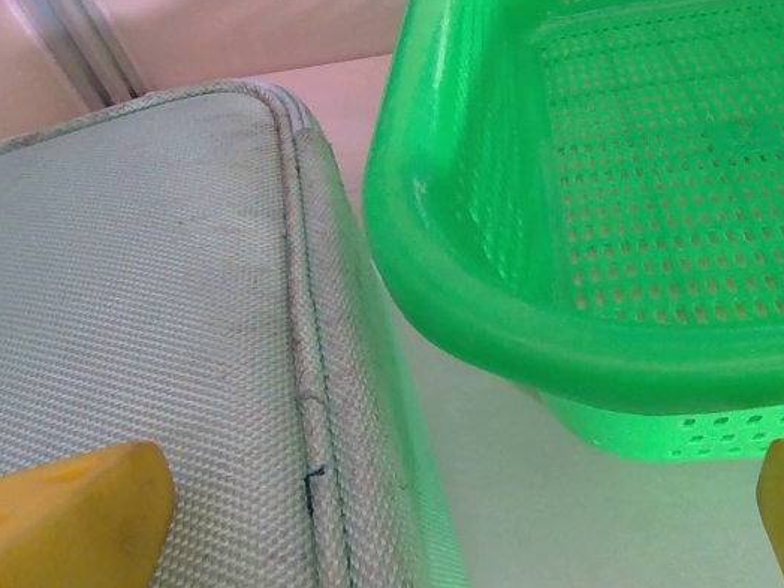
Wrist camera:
**Suppose I mirror this picture across its horizontal axis. Would the gray fabric case at pixel (177, 292) then appear on the left or right?**
Left.

**Of the two upright gridlines in a rule-of-thirds overlay, which one, right or left, is closer to the green perforated plastic basket at pixel (650, 172)?**
Right.

